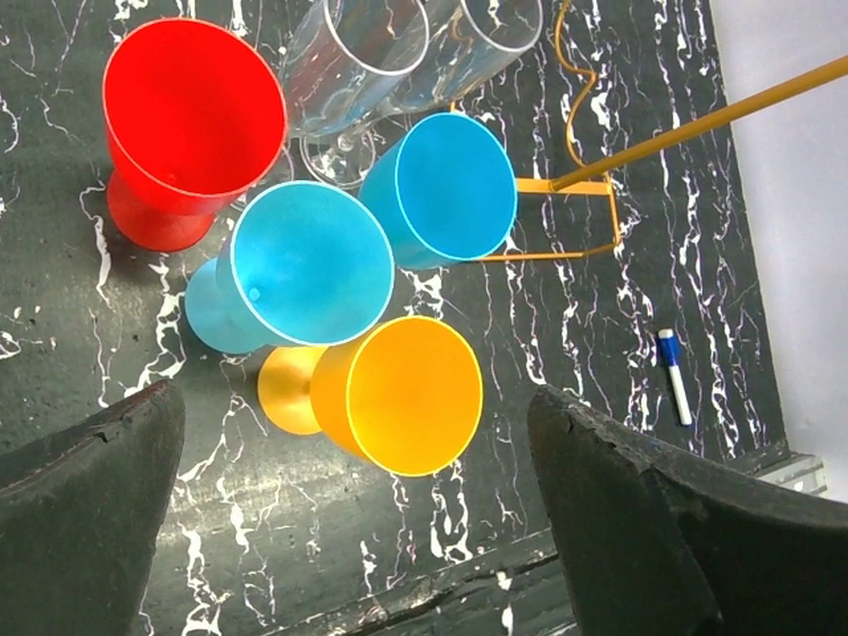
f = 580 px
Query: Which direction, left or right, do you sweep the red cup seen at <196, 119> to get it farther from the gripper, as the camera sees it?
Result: left
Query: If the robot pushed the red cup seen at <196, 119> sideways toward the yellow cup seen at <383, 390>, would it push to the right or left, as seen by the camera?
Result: right
